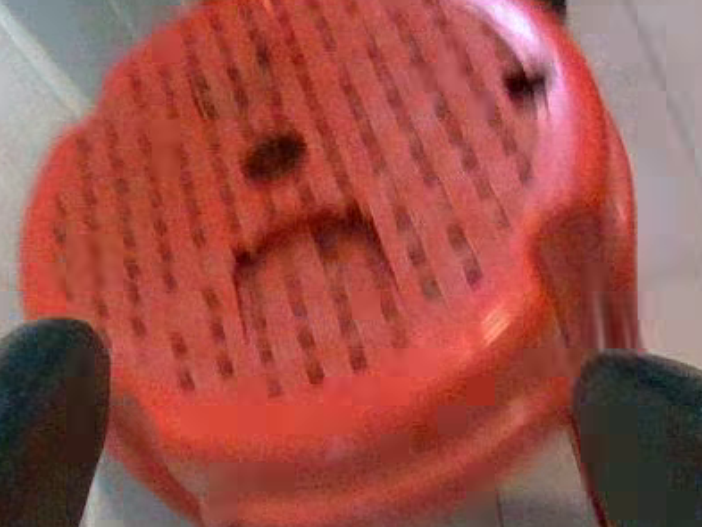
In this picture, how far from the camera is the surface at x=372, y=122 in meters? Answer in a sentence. The surface at x=372, y=122 sits about 0.361 m away.
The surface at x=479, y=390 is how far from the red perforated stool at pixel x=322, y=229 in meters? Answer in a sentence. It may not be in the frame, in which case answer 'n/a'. The distance is about 0.101 m.
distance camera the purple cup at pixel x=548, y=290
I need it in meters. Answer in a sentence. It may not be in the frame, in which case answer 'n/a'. n/a
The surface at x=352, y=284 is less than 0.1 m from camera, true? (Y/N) N
